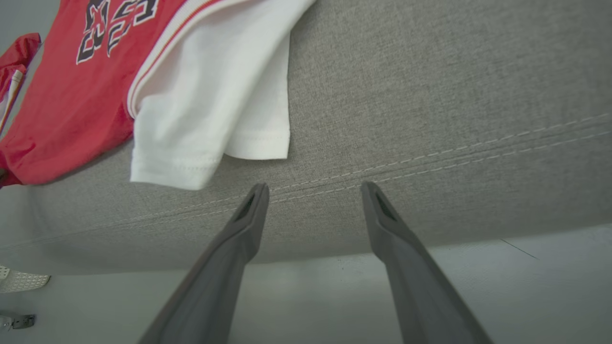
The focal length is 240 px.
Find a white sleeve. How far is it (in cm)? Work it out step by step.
Location: (213, 109)
Endpoints: (148, 77), (287, 101)
Size in the image = √((287 − 148)² + (101 − 77)²) = 141 px
True size ≈ 7.5 cm
Distance = focal length × true size / size in the image = 240 × 7.5 / 141 = 12.8 cm
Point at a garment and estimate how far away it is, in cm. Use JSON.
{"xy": [94, 90], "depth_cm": 18.6}
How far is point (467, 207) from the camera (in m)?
0.127
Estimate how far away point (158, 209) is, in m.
0.181
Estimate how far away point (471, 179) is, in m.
0.117
